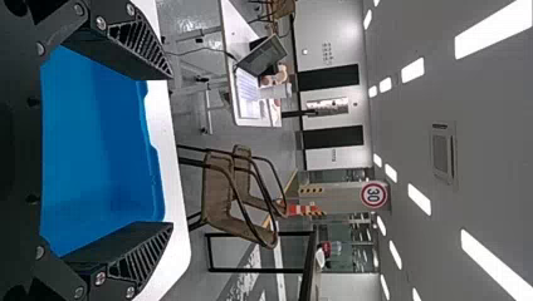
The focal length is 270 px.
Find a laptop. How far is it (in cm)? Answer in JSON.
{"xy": [269, 53], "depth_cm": 137.2}
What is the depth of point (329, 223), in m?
10.747
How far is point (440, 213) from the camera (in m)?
4.366
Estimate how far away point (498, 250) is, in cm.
289.5
